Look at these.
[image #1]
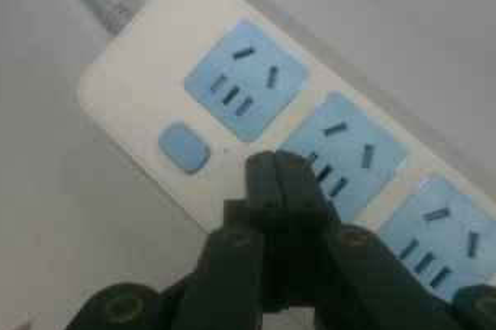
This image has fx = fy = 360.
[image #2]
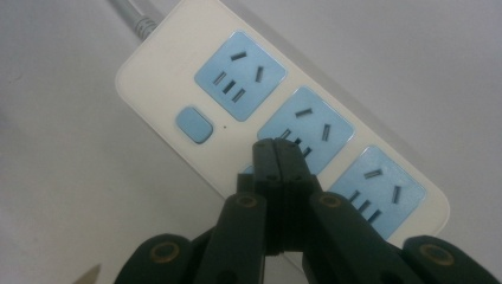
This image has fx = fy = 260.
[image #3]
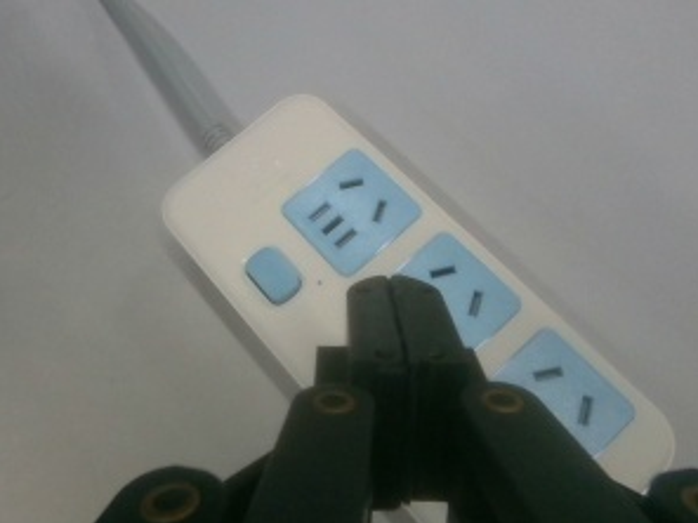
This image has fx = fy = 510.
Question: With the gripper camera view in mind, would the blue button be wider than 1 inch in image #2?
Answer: No

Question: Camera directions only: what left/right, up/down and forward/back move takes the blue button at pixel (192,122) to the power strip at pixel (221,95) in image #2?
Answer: 0.6 inches to the right, 0.5 inches up, 0.0 inches forward

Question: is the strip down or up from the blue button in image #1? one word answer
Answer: Up

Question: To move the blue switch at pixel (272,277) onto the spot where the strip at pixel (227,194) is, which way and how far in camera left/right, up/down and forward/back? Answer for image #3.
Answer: 0.7 inches to the left, 1.1 inches up, 0.5 inches forward

